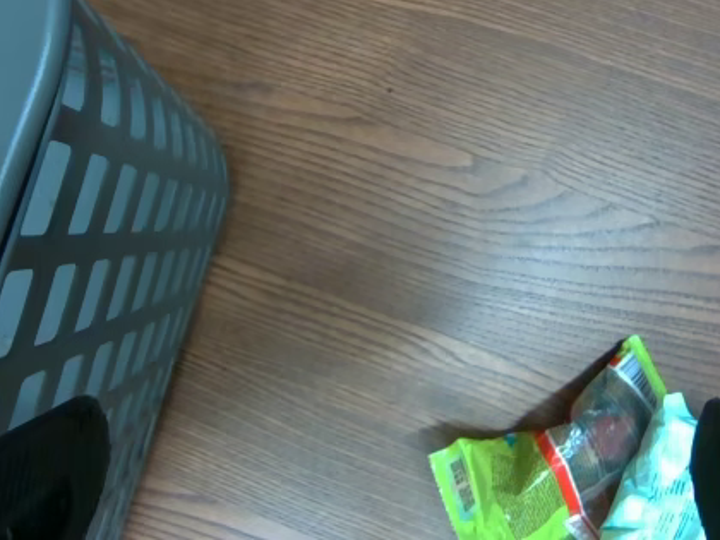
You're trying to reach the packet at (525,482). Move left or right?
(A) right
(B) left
A
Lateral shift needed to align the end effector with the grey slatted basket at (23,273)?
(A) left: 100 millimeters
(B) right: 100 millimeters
A
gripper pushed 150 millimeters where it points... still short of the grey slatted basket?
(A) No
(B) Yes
A
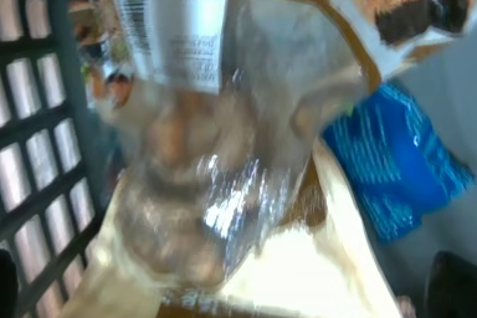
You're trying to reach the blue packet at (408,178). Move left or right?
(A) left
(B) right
B
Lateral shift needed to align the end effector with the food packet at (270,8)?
Right: 18 millimeters
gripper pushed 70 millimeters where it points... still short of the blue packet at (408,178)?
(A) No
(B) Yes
B
